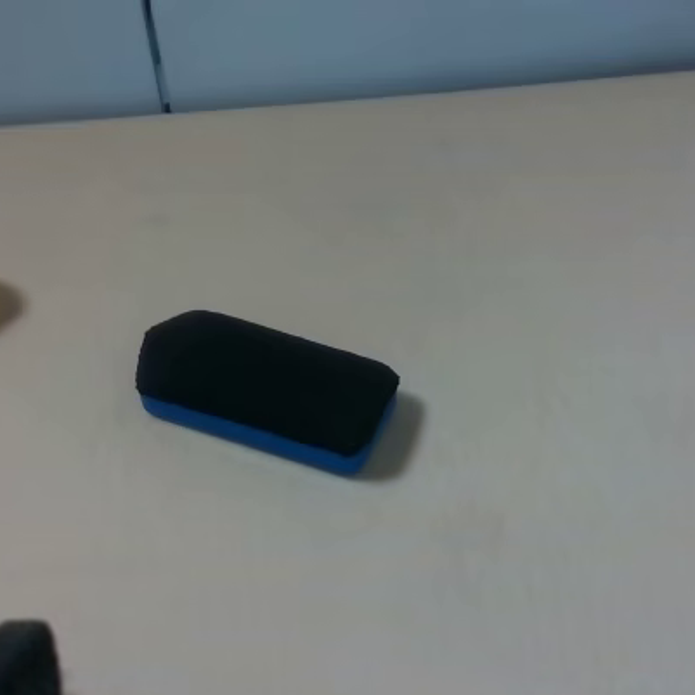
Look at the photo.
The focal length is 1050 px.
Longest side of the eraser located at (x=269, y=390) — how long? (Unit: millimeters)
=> Looks like 119 millimeters.
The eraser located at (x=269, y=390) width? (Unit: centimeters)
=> Looks like 5.8 centimeters.
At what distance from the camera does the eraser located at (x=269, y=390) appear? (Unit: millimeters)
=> Depth: 474 millimeters.
